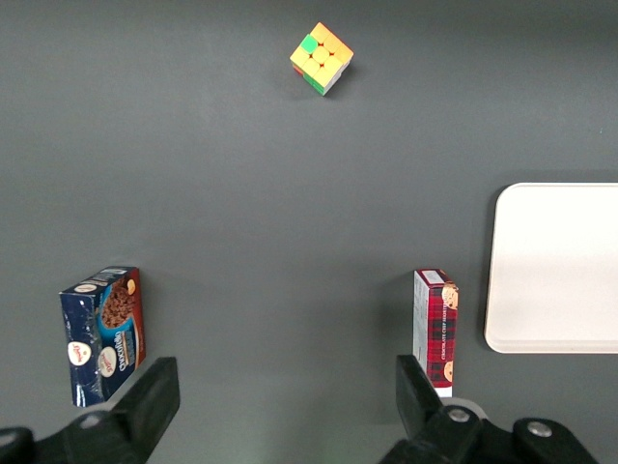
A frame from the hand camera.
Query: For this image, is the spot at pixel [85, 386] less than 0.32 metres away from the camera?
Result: no
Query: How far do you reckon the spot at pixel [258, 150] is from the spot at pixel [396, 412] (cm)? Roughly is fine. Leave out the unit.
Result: 48
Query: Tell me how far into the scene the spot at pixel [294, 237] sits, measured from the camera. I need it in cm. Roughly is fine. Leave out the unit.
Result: 57
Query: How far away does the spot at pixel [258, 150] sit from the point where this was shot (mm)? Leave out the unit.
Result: 543
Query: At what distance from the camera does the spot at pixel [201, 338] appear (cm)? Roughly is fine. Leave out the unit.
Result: 60
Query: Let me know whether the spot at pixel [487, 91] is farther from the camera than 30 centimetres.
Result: yes
